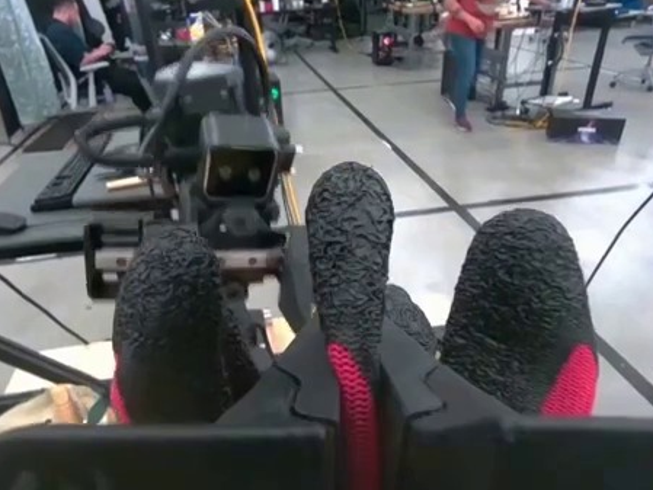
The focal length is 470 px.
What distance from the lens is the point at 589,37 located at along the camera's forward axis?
6.03 metres

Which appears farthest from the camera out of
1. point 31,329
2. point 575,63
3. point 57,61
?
point 575,63

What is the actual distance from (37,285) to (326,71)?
17.075 feet

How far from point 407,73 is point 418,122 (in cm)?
210.7

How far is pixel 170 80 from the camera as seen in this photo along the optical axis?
13.08 inches

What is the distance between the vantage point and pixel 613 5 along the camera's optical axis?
13.120ft

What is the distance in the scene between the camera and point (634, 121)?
441.7cm

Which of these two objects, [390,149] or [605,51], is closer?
[390,149]

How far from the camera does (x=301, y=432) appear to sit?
0.115 ft

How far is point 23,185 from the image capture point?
1.23m

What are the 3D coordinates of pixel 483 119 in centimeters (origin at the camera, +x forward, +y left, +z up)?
(462.4, -150.3, 120.4)

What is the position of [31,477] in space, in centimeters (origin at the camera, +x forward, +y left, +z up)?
(3.4, 2.2, -1.8)

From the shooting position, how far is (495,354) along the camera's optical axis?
0.09 meters

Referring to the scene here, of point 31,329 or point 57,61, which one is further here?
point 57,61

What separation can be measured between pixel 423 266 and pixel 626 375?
1.00m

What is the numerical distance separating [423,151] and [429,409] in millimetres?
4075

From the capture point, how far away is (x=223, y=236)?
305mm

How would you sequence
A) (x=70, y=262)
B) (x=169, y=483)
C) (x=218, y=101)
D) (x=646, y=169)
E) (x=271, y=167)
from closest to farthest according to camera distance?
(x=169, y=483), (x=271, y=167), (x=218, y=101), (x=70, y=262), (x=646, y=169)

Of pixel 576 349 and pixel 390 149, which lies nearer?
pixel 576 349

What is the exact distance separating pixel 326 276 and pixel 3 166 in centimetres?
486.7

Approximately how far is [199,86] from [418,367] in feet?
1.02

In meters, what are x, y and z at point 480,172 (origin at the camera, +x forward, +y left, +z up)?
(3.582, -1.141, 0.542)

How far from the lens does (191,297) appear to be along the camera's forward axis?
98 mm
